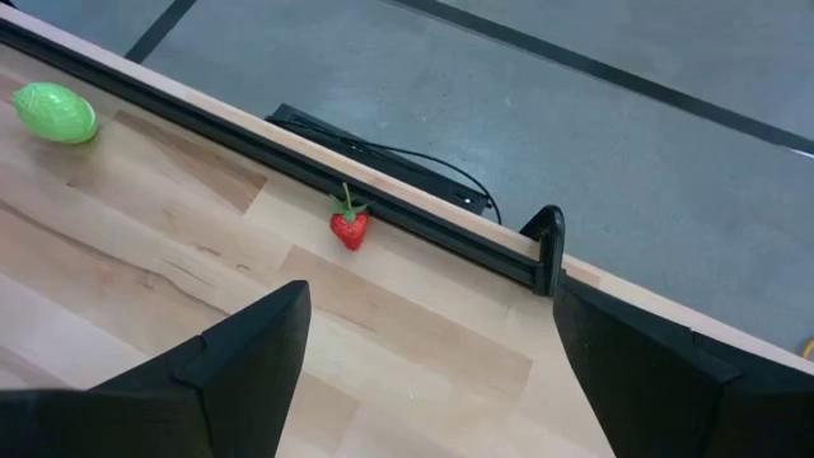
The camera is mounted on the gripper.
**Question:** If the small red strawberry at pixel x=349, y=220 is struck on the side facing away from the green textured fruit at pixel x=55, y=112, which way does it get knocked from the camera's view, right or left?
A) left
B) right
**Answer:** A) left

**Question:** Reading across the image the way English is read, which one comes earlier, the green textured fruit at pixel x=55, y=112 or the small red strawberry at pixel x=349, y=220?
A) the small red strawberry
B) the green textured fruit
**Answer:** B) the green textured fruit

